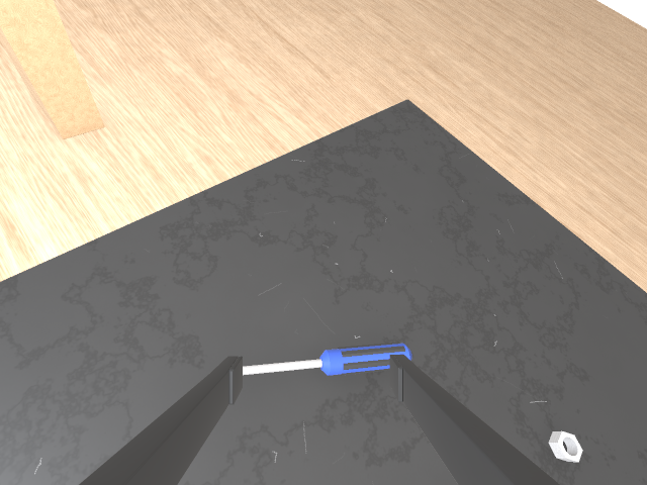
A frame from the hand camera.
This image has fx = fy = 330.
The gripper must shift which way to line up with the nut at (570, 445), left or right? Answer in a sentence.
In the photo, the nut at (570, 445) is found to the right of the gripper.
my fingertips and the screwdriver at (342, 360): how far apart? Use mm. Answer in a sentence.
From the fingertips, the distance to the screwdriver at (342, 360) comes to 20 mm.
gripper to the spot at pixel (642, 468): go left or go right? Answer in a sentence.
In this image, the spot at pixel (642, 468) sits on the gripper's right.
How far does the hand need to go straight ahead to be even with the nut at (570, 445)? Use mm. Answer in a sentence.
To be level with the nut at (570, 445), the gripper must still advance 26 mm.
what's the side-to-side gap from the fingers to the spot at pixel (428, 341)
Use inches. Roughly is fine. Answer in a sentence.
The sideways correction needed to align the end effector with the spot at pixel (428, 341) is 3 in to the right.
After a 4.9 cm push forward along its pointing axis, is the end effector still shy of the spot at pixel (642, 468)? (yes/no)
No
